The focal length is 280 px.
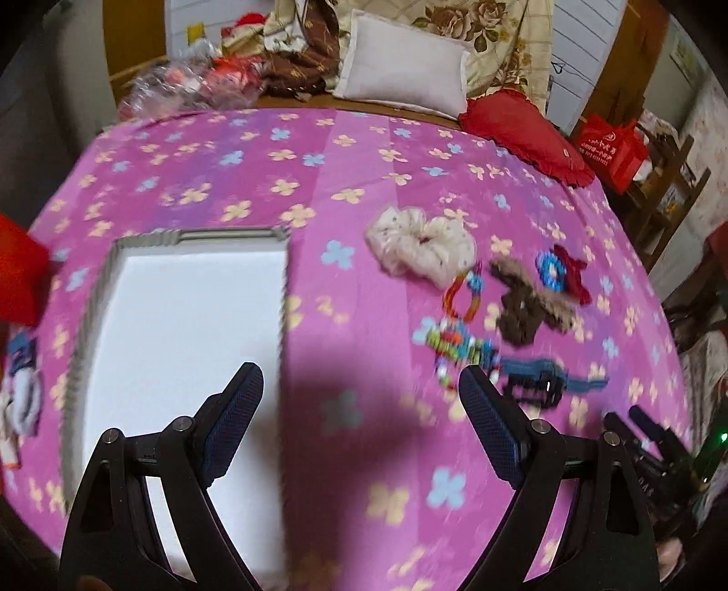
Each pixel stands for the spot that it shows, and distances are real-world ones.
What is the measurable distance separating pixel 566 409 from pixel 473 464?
0.458ft

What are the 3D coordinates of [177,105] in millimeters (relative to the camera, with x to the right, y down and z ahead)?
(-485, -509, 494)

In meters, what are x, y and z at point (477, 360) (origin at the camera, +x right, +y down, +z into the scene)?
(0.112, 0.061, 0.246)

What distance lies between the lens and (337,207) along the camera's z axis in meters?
0.34

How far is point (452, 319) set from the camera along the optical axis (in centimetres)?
27.8

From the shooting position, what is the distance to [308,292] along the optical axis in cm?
27.3

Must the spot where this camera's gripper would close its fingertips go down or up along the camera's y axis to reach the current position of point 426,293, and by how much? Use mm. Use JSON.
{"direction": "up", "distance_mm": 38}

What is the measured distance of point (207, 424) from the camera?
68 millimetres

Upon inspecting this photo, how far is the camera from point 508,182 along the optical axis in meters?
0.46

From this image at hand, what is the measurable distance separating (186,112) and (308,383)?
71.2 cm

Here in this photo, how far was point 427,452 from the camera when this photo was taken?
0.677 ft

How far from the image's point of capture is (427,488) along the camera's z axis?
18.9 centimetres

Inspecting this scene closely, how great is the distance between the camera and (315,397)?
22.1 centimetres

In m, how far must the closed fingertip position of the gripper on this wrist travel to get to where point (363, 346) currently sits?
0.12

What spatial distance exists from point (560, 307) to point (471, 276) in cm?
11.9

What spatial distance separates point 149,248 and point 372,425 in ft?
1.00

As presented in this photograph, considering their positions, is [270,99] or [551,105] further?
[551,105]

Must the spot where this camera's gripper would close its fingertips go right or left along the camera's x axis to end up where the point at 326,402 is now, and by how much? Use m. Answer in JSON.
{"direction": "left", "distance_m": 0.028}

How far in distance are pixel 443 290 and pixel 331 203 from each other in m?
0.18

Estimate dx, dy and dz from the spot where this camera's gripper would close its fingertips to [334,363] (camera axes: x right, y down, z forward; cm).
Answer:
(-2.2, 2.4, 10.8)

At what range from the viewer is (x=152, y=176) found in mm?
348

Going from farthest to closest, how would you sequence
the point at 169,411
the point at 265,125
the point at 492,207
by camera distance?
1. the point at 265,125
2. the point at 492,207
3. the point at 169,411

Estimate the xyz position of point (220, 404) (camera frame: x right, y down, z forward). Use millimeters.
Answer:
(-45, 35, 78)

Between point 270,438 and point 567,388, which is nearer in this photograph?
point 270,438

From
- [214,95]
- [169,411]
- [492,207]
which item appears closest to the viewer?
[169,411]

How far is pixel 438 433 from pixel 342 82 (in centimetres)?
85.2

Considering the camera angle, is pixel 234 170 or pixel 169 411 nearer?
pixel 169 411
